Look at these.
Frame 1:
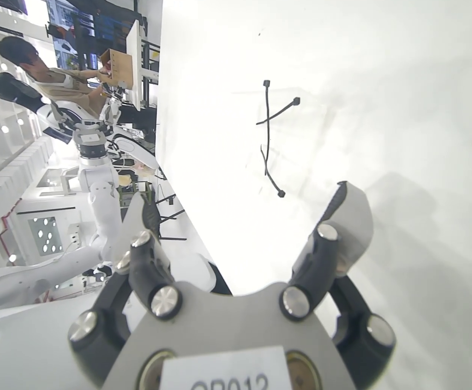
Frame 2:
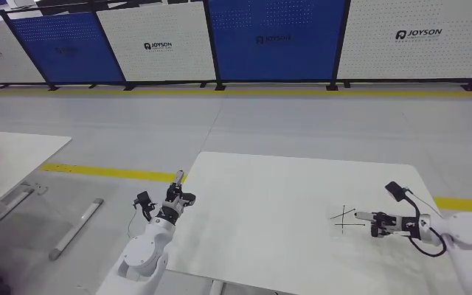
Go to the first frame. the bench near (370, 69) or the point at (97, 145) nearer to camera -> bench near (370, 69)
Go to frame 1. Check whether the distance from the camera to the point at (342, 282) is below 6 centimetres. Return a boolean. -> False
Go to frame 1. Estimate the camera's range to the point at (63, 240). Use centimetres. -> 382.9
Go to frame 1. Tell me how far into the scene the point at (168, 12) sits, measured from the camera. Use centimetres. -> 41.9
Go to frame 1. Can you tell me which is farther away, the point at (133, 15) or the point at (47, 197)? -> point at (47, 197)
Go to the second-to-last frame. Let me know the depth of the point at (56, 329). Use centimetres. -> 38.9
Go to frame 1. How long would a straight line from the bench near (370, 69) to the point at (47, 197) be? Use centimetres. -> 538.4
